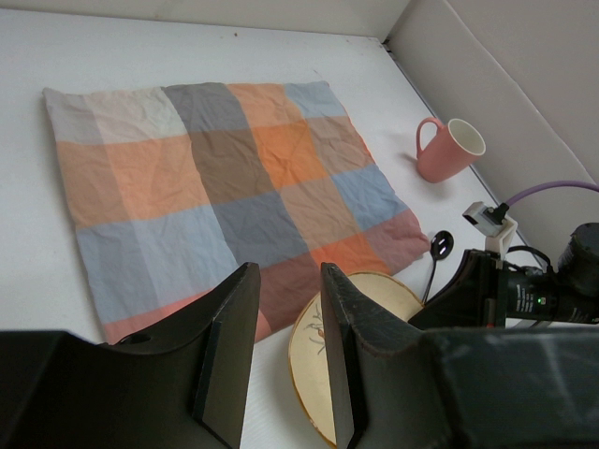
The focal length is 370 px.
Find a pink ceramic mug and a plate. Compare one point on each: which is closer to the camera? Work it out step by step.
Pink ceramic mug: pixel (456, 145), depth ~ 60.9 cm
Plate: pixel (309, 369), depth ~ 38.0 cm
Depths: 38.0 < 60.9
Closer: plate
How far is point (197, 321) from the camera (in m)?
0.085
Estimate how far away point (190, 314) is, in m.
0.090
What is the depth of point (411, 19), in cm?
87.0
